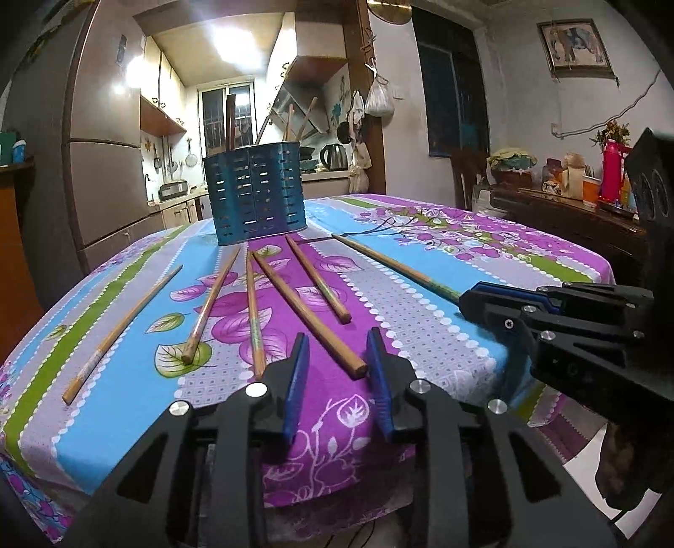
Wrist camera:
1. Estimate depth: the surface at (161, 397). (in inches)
3.9 in, roughly.
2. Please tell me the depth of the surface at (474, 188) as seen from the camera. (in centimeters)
That's 161.8 cm.
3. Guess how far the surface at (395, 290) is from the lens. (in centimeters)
Approximately 18.8 cm.
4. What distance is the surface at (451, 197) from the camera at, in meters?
Depth: 1.696 m.
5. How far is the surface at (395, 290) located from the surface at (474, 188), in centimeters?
Close to 184.3 cm.
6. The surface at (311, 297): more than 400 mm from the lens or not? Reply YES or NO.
NO
